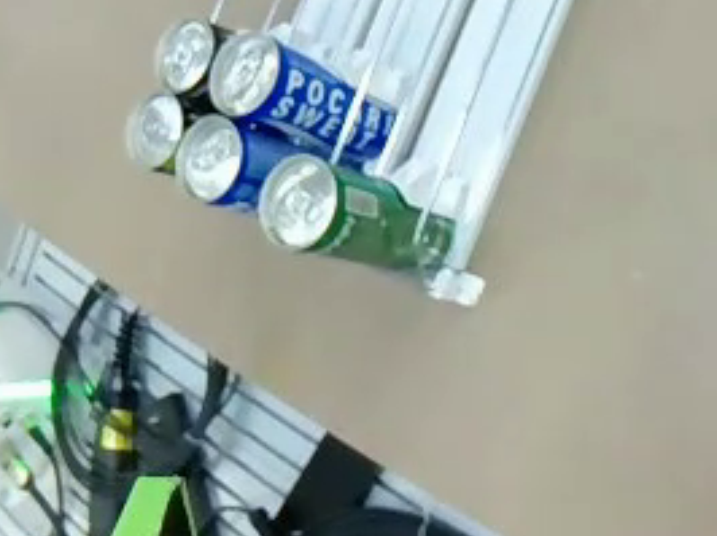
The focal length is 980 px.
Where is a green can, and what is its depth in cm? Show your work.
Pixel: (316, 206)
Edges: (346, 257), (366, 176)
Size in pixels = √((366 - 346)² + (257 - 176)²) = 83 px
Real size ≈ 4.6 cm
Distance = focal length · real size / size in pixels = 980 · 4.6 / 83 = 54.3 cm
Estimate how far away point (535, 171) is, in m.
0.617
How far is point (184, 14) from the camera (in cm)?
79.5
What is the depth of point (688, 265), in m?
0.560
